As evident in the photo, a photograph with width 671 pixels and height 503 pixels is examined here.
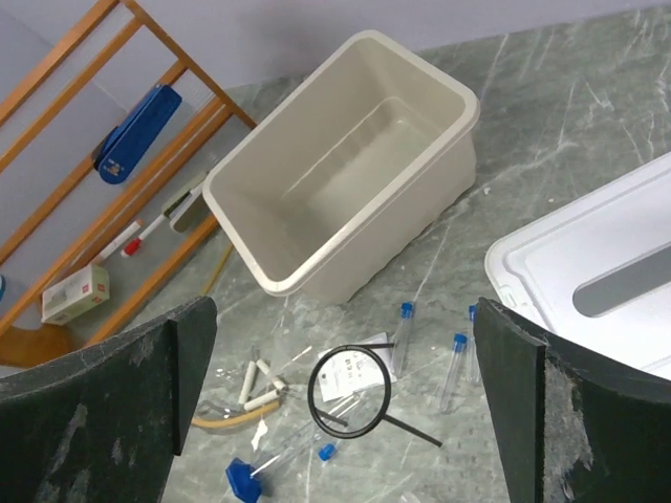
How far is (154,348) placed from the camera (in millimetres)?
112

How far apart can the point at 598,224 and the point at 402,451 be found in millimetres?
321

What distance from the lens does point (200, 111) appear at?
1.989 ft

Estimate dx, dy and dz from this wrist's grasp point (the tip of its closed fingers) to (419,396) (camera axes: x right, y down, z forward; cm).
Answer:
(9.1, 14.3, 35.1)

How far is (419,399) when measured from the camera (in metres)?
0.499

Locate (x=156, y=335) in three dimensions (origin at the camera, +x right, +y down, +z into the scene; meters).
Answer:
(-0.044, 0.021, 0.114)

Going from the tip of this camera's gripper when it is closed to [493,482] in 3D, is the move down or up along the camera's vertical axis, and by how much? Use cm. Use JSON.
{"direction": "down", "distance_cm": 20.9}

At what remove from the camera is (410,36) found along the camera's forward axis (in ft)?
2.220

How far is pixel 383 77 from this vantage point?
1.933 feet

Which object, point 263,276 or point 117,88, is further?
point 117,88

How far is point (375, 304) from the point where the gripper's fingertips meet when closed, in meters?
0.423

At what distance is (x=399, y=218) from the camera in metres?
0.496

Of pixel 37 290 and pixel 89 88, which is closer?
pixel 37 290

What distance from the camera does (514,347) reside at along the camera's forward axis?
4.18 inches

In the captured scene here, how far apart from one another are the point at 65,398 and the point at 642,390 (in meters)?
0.092

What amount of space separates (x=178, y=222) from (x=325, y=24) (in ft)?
1.250

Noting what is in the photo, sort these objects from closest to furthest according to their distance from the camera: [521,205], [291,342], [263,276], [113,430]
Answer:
[113,430], [263,276], [521,205], [291,342]

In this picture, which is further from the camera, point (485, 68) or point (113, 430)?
point (485, 68)

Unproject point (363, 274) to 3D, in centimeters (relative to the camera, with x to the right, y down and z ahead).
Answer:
(3.4, 2.7, 54.9)

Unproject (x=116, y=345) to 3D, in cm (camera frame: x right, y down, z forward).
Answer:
(-4.8, 2.1, 10.3)

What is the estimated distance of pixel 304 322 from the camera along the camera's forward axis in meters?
0.603

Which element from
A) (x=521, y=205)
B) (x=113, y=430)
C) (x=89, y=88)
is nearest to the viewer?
(x=113, y=430)

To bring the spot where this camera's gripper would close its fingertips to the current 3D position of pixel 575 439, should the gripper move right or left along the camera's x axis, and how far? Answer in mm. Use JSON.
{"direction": "right", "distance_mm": 39}

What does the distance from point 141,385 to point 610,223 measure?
0.491 meters

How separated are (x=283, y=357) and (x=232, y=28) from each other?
52.9cm

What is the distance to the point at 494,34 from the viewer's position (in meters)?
0.640

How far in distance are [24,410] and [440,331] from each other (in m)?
0.481
